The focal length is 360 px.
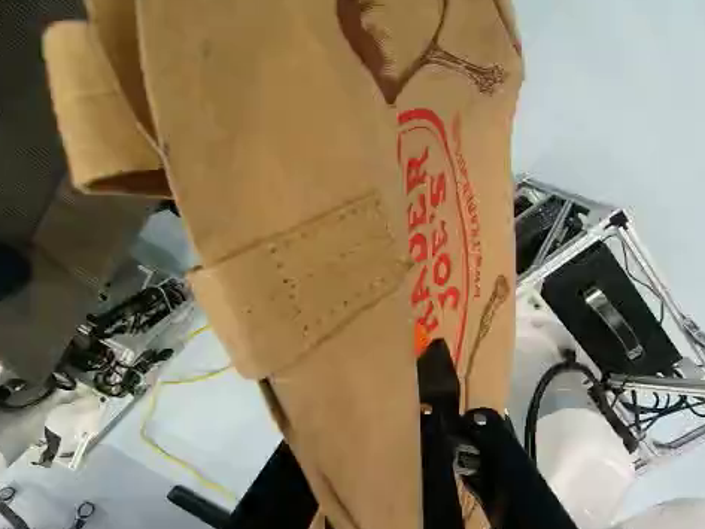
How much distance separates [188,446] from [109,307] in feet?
2.889

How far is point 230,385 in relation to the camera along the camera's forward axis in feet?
4.666

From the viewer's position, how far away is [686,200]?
3.189 ft

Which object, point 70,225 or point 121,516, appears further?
point 121,516

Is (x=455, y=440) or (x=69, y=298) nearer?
(x=455, y=440)

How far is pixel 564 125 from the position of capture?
3.147 feet

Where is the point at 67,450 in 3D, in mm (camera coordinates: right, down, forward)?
(-672, 443, 914)

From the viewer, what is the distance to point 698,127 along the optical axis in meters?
0.903

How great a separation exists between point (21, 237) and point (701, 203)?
1.612 metres

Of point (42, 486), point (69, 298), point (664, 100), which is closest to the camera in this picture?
point (69, 298)

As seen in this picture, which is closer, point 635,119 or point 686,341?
point 686,341

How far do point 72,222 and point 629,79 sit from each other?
129.4cm

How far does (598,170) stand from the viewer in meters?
0.985

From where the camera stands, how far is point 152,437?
1.567 m

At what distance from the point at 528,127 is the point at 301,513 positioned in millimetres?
1118

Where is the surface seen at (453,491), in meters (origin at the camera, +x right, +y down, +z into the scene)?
(0.029, 0.065, 0.098)

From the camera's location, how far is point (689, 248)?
3.337ft

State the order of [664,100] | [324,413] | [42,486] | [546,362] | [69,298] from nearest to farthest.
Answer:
[324,413]
[546,362]
[69,298]
[664,100]
[42,486]

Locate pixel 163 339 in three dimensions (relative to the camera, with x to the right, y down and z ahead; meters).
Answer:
(-0.503, 0.200, 1.023)

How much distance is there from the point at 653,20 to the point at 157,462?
7.706ft

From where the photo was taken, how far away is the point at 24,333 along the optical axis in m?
0.622

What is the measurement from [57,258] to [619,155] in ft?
4.319

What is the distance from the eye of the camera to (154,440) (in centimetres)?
157.2
